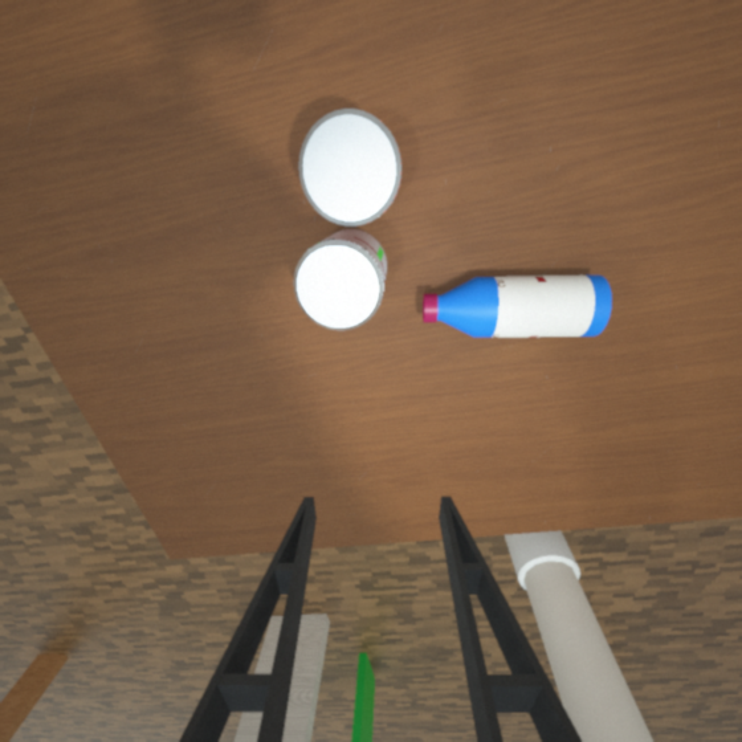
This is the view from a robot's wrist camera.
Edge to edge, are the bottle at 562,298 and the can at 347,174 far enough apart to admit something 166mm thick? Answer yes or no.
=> No
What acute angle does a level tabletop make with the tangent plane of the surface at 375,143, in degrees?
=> 0 degrees
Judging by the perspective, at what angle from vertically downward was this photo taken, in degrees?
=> 26 degrees
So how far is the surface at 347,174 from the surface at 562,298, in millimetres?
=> 222mm
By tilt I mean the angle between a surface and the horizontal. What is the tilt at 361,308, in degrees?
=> 0 degrees
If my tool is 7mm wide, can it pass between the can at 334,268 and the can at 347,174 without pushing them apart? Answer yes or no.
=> Yes
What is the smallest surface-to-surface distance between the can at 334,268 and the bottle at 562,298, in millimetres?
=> 42mm
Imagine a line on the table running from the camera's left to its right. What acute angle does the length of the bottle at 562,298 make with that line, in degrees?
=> 2 degrees
